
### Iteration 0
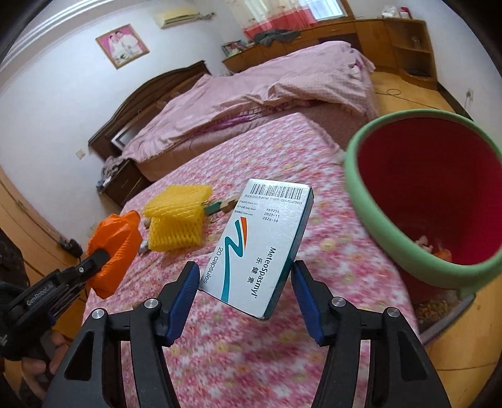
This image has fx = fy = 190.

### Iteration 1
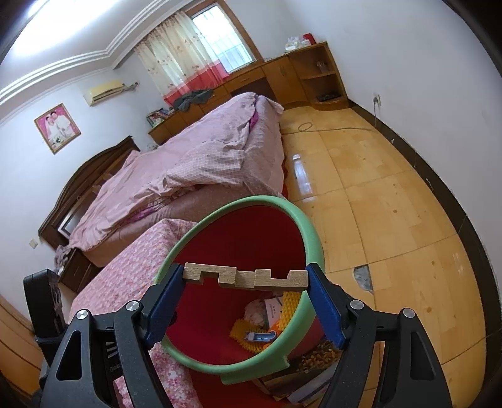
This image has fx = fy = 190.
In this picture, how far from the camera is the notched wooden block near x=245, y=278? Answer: 11.0 cm
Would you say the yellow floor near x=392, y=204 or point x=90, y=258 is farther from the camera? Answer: point x=90, y=258
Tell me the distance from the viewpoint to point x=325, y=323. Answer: 7.8 cm
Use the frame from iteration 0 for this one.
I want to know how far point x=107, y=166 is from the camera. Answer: 154.1 cm
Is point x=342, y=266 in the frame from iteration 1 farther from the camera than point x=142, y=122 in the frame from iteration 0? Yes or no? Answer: no
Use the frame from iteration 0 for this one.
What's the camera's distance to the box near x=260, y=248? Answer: 11.1 cm
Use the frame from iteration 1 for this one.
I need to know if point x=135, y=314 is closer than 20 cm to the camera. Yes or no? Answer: yes
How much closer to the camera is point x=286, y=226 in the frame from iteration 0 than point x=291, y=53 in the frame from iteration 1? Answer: 155.3 cm
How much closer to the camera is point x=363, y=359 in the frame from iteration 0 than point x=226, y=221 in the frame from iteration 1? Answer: 23.2 cm
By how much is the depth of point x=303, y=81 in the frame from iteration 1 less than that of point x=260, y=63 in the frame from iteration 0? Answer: 50.0 cm
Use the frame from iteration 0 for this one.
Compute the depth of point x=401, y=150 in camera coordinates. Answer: 21.5 cm
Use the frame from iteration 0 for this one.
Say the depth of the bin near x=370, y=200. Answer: 14.2 cm
